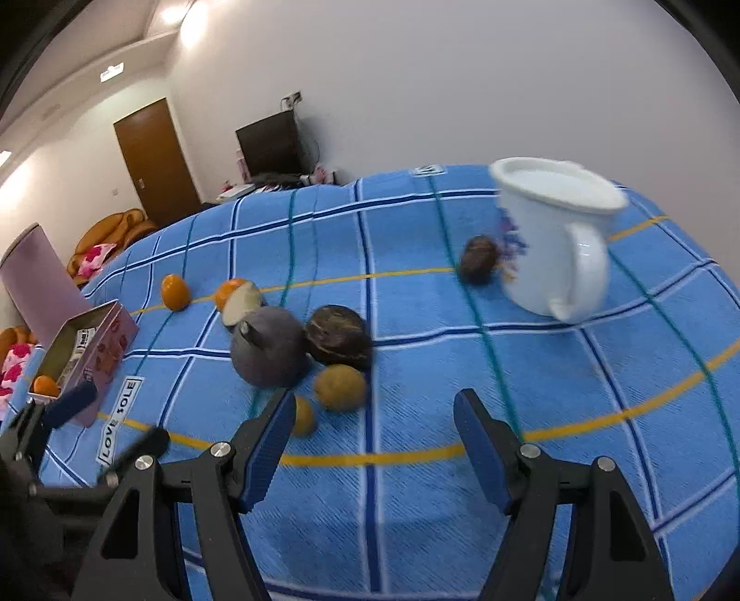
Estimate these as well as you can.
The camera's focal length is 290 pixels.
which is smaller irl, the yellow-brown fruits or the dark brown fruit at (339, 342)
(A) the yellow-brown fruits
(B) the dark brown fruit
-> A
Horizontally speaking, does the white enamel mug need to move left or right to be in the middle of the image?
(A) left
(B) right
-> A
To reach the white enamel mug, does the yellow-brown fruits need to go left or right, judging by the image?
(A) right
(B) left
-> A
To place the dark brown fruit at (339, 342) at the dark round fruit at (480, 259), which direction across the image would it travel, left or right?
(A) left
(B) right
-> B
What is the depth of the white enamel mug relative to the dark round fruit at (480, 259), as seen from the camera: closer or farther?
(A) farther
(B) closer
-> B
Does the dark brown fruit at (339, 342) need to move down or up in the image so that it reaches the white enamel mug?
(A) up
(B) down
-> A
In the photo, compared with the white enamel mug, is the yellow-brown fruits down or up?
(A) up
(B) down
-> B
